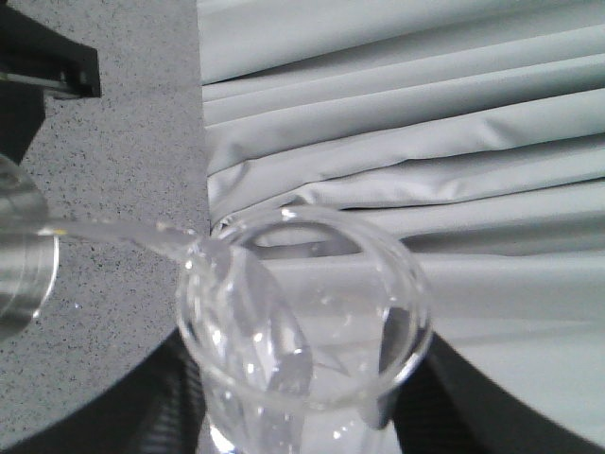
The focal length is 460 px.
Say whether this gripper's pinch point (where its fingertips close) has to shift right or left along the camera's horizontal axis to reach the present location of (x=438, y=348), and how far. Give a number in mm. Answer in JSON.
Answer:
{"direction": "right", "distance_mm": 26}

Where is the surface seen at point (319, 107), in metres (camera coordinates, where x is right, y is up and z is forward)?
(0.015, 0.129, 0.547)

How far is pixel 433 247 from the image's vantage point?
52.1cm

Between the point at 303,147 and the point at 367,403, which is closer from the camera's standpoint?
the point at 367,403

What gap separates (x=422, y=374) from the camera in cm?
9.0

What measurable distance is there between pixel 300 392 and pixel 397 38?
20.98 inches

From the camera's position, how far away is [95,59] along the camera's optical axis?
174 millimetres

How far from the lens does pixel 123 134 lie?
1.441 feet

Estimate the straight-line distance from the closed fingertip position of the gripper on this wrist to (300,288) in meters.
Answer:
0.016

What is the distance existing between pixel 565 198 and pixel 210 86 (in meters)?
0.442

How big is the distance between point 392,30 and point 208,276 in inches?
20.67

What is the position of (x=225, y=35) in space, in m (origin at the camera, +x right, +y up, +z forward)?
(-0.104, 0.235, 0.603)

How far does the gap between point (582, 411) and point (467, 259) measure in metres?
0.214

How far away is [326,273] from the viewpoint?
137 mm

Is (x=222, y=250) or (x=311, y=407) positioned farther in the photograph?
(x=222, y=250)

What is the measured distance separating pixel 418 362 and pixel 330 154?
0.458 m

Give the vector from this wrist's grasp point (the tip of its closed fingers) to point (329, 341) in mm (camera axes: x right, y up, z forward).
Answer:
(5, -1, 3)

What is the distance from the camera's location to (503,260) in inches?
19.29

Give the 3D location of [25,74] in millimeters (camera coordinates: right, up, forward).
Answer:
(-87, 44, 144)

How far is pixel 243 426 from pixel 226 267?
3.5cm

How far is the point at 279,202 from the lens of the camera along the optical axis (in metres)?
0.545

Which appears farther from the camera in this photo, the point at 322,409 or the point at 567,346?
the point at 567,346

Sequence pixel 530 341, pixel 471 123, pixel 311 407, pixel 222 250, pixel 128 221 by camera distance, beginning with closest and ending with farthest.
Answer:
1. pixel 311 407
2. pixel 222 250
3. pixel 128 221
4. pixel 471 123
5. pixel 530 341

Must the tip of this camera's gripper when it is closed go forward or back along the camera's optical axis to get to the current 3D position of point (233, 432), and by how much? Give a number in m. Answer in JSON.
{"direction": "back", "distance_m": 0.023}

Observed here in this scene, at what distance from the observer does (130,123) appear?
0.452 metres

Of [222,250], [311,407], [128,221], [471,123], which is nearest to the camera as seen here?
[311,407]

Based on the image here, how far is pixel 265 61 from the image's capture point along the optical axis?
0.592 metres
